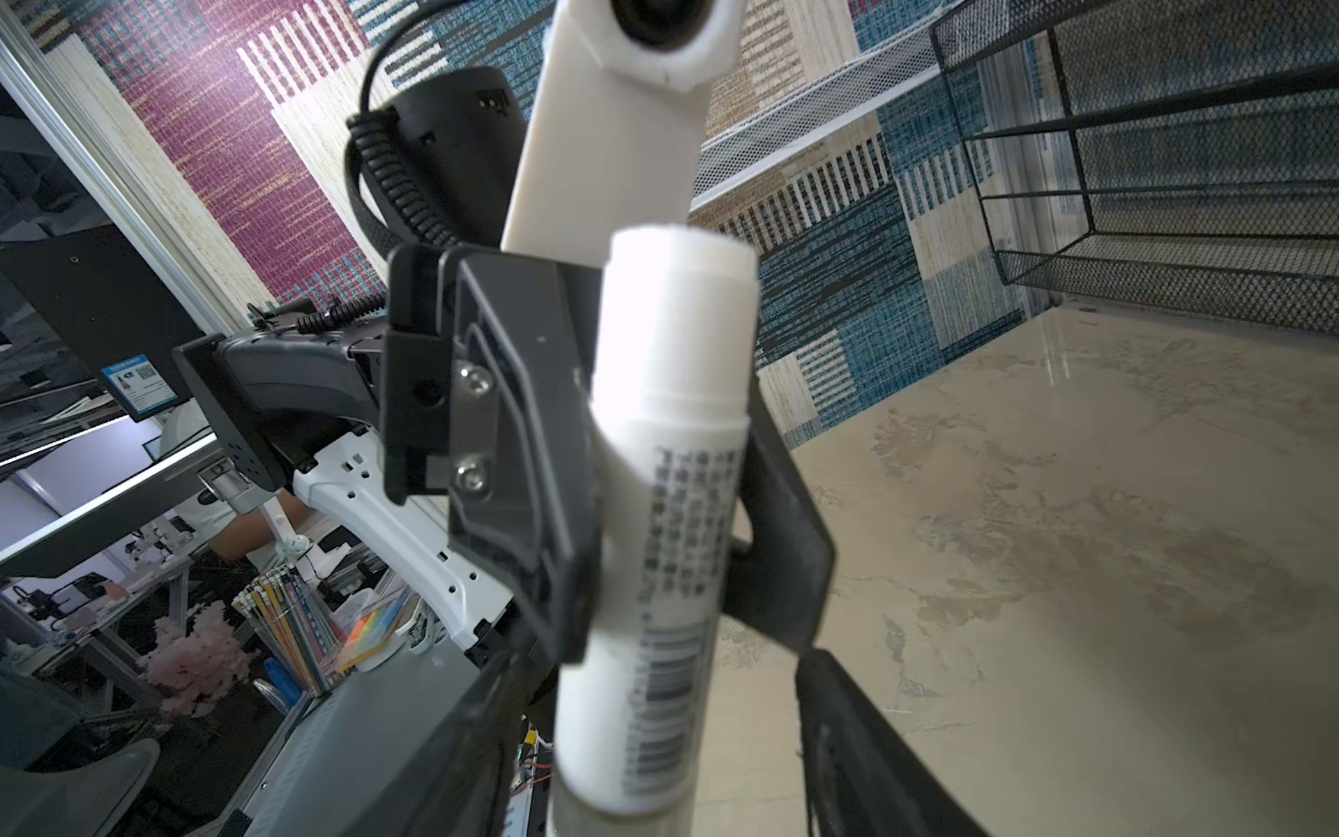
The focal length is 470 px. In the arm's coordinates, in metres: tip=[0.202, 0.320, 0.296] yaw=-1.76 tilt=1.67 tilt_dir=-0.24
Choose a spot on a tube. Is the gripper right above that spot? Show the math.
Tube: pixel (674, 464)
Spot straight below the gripper: (656, 681)
Offset right in the picture ≈ 0.026 m
Offset up in the picture ≈ -0.016 m, after correcting for the viewing angle (in raw pixels, the point is above the landing spot)
Picture right, in the arm's axes = (cos(yaw), sin(yaw)) = (cos(-1.76), sin(-1.76)) = (-0.188, -0.982)
Picture up, in the arm's axes = (-sin(yaw), cos(yaw)) = (0.982, -0.188)
Move = offset right * picture right + offset up * picture up = 0.026 * (-0.188, -0.982) + (-0.016) * (0.982, -0.188) = (-0.021, -0.023) m
New position = tip + move = (0.202, 0.320) + (-0.021, -0.023) = (0.181, 0.297) m
Length of the move = sqrt((-0.021)^2 + (-0.023)^2) = 0.031 m
Lined up (within 0.02 m)? 0.031 >= 0.02, so no
